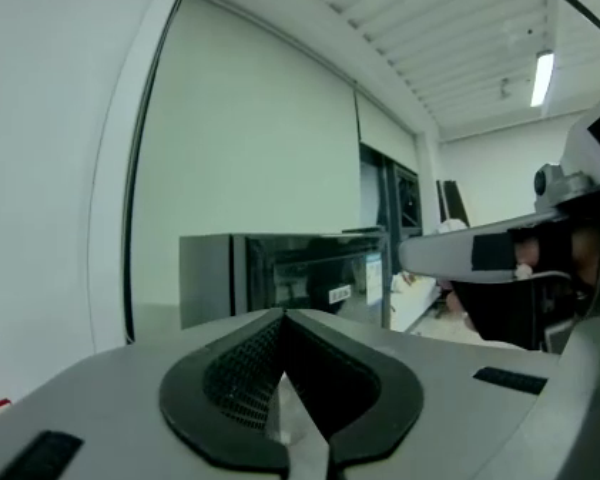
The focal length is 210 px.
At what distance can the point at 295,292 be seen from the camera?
0.32 metres

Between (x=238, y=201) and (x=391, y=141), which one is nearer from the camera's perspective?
(x=238, y=201)

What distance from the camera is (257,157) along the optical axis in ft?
3.69

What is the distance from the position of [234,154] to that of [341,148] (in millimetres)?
1012

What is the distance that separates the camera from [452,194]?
299.4 cm

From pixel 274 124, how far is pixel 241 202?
56.7 centimetres

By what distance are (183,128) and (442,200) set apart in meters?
3.58

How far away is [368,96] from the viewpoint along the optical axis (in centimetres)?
205.3

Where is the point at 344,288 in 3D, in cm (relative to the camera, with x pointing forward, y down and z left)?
(39.7, 8.9, -8.1)

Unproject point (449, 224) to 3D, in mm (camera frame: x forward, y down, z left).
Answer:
(2793, -163, -2135)

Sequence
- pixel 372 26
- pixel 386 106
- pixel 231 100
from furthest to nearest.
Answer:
pixel 386 106 → pixel 372 26 → pixel 231 100

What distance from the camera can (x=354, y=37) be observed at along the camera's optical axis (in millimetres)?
1465

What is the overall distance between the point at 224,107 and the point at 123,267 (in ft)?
3.02

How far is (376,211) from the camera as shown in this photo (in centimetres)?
256.9

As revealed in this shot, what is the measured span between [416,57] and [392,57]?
0.29m

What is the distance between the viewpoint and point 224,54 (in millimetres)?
937

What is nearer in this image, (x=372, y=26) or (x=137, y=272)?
(x=137, y=272)

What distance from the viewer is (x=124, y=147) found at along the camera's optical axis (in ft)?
1.77

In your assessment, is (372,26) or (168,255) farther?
(372,26)

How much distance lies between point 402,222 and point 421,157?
4.131 ft

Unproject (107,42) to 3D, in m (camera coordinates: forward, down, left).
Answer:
(0.422, -0.753, 0.747)

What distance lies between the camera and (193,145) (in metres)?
0.87

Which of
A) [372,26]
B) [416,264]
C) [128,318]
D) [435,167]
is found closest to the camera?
[416,264]
